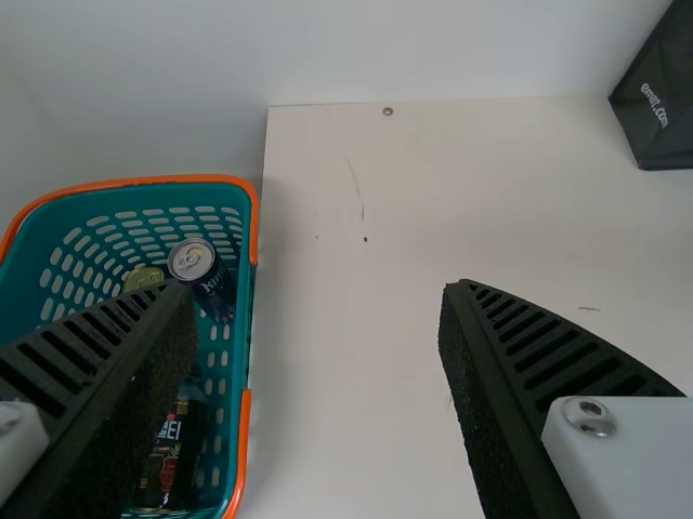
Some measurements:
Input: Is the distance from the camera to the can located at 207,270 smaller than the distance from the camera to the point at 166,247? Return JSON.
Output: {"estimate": true}
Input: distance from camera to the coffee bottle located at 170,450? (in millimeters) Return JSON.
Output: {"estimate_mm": 469}
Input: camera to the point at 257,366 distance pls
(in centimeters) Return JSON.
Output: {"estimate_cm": 43.9}
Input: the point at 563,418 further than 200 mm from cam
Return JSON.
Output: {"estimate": false}
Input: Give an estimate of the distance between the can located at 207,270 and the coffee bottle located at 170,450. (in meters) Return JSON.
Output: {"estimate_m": 0.205}
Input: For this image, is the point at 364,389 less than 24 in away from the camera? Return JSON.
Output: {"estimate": true}
